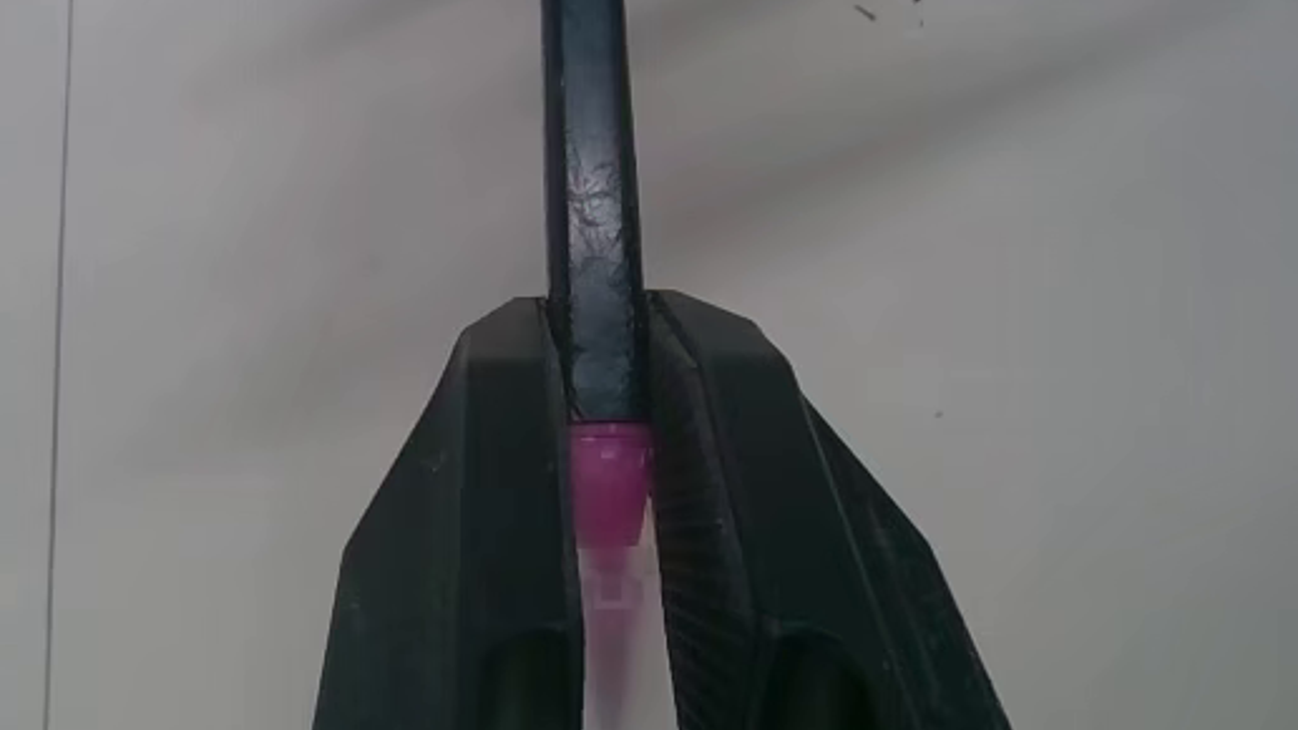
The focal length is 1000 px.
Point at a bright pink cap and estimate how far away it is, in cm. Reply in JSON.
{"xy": [610, 449], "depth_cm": 9.1}
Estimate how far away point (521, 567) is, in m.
0.063
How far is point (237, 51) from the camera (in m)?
0.279
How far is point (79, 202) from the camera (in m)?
0.293
